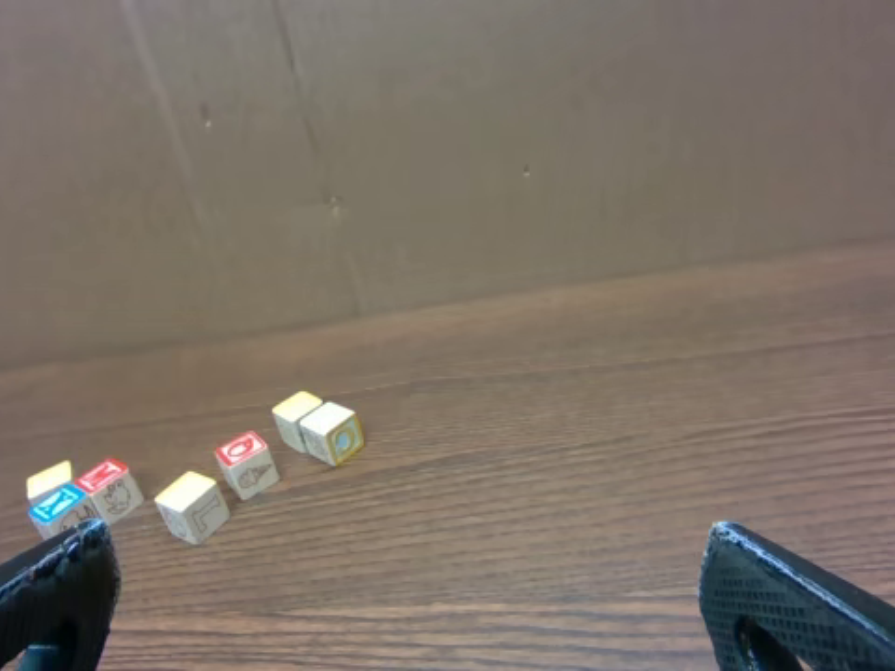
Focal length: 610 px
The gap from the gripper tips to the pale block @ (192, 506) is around 32.1 centimeters.
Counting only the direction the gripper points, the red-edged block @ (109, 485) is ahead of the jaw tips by 26.2 centimeters.
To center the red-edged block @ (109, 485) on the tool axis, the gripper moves 20.7 centimeters left and 19.8 centimeters down.
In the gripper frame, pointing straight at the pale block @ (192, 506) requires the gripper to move down.
